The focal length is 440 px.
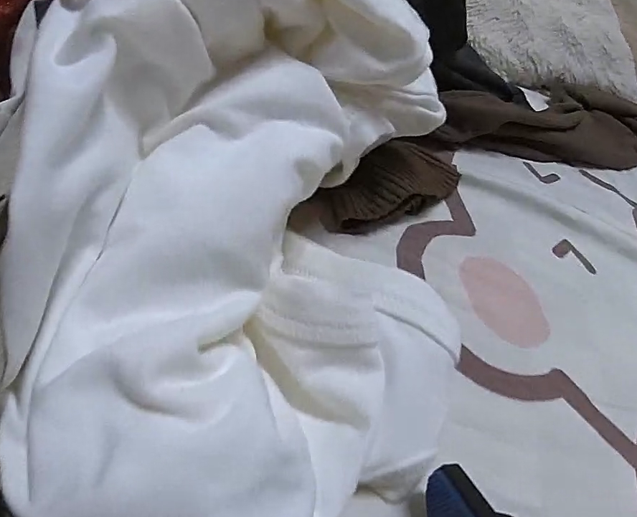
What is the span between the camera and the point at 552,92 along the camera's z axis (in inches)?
16.69

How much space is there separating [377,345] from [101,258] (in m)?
0.08

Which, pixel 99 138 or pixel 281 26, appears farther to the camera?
pixel 281 26

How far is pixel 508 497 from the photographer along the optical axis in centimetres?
12.4

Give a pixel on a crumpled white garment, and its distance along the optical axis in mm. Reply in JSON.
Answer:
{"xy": [194, 290], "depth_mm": 112}

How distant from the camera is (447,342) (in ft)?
0.46

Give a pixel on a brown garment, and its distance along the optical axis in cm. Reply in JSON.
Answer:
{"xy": [553, 130], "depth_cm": 33.6}

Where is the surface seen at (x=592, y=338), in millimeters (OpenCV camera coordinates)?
(138, 32, 188)

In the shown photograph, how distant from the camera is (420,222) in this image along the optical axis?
0.23m

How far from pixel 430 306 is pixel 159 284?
3.45 inches

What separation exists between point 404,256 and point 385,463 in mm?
109

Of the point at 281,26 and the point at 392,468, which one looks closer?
the point at 392,468

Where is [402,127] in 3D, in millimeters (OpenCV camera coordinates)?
(39, -62, 198)

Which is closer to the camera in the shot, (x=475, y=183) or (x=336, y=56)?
(x=336, y=56)

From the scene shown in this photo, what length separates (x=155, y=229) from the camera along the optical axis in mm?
111

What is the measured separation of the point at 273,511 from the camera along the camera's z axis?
0.299ft

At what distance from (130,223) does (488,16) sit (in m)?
0.48

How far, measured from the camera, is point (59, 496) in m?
0.07

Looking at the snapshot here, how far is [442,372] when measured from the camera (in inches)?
5.35
